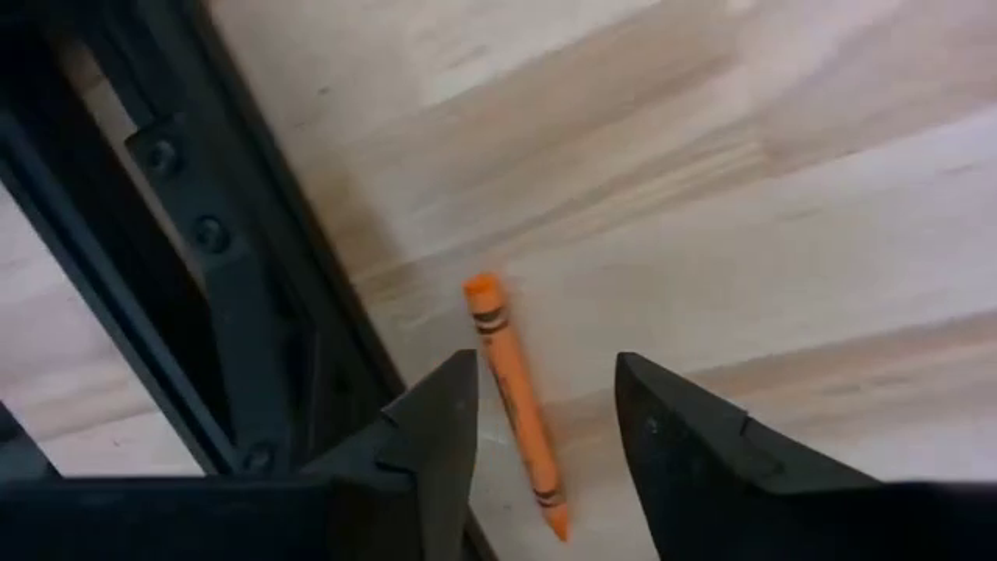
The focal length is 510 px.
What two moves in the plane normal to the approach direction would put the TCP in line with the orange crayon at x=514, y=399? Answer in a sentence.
Move 0.7 cm to the left and 2.4 cm down.
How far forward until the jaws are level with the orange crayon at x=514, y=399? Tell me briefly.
Roughly 2.7 cm ahead of the tips.
